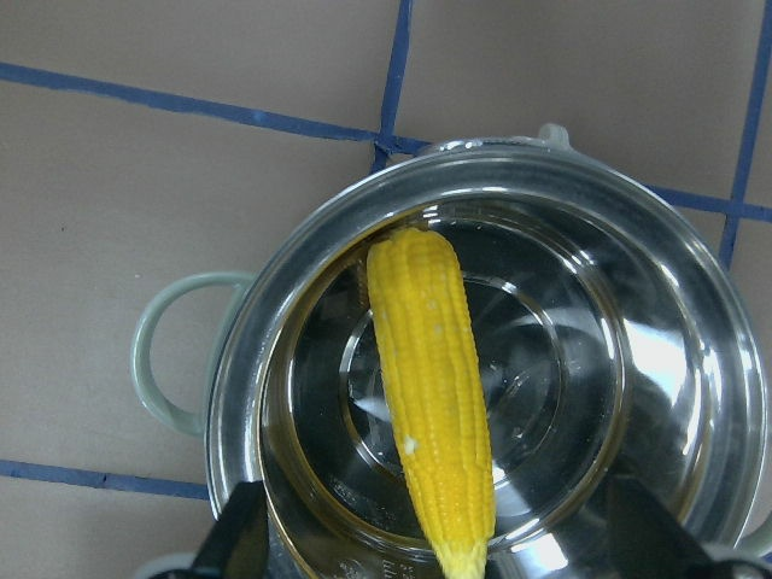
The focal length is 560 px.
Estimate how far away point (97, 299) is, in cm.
34.5
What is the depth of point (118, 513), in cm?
35.5
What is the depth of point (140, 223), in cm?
34.4
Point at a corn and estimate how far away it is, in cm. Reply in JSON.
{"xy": [432, 386], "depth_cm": 26.8}
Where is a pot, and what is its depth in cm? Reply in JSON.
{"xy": [620, 364], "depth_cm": 31.1}
